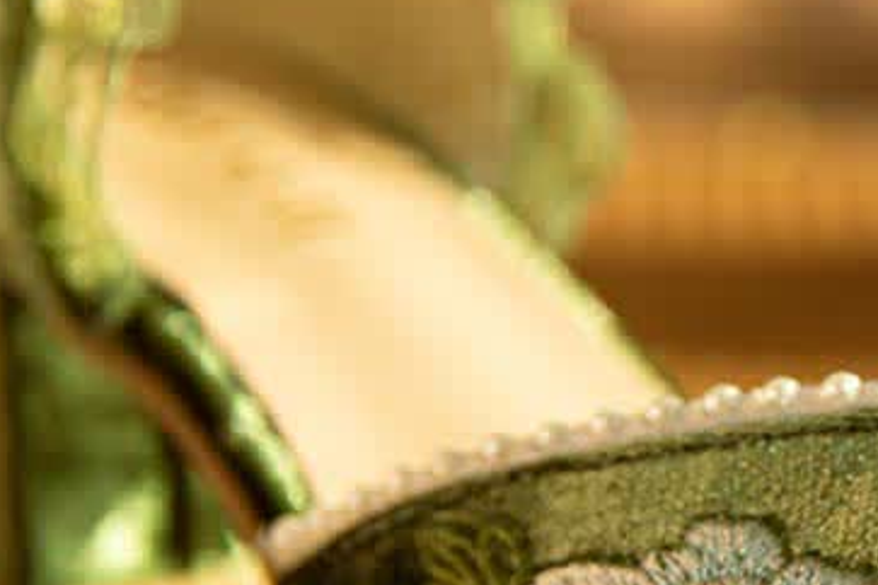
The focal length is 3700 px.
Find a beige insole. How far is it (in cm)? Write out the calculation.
Location: (351, 279)
Opposite edges: (110, 124), (627, 409)
Size in pixels = √((627 - 110)² + (409 - 124)²) = 590 px
Real size ≈ 6.2 cm
Distance = focal length · real size / size in pixels = 3700 · 6.2 / 590 = 38.9 cm
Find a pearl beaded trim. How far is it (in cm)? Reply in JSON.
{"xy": [615, 436], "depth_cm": 29.7}
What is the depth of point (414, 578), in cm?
30.2
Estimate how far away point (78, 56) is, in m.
0.34
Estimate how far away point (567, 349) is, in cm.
38.6
